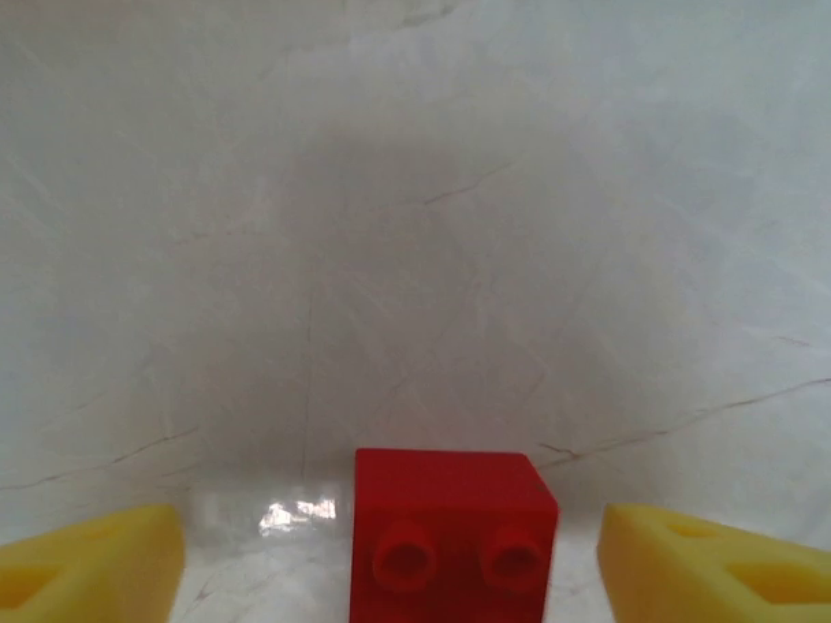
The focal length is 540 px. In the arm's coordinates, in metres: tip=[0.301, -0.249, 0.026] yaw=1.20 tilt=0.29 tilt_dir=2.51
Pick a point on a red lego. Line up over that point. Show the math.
Red lego: pixel (451, 548)
Going straight down, the gripper lands at: (390, 532)
Error right in the image ~ 0.008 m
Error up in the image ~ 0.003 m
Image right, in the arm's axes = (cos(yaw), sin(yaw)) = (cos(1.20), sin(1.20)) = (0.362, 0.932)
Image up, in the arm's axes = (-sin(yaw), cos(yaw)) = (-0.932, 0.362)
Move = error right * image right + error up * image up = 0.008 * (0.362, 0.932) + 0.003 * (-0.932, 0.362) = (0.000, 0.009) m
New position = tip + move = (0.301, -0.249) + (0.000, 0.009) = (0.301, -0.240) m
Distance to move = sqrt(0.000**2 + 0.009**2) = 0.009 m
Already lined up (within 0.02 m)? 0.009 < 0.02, so yes
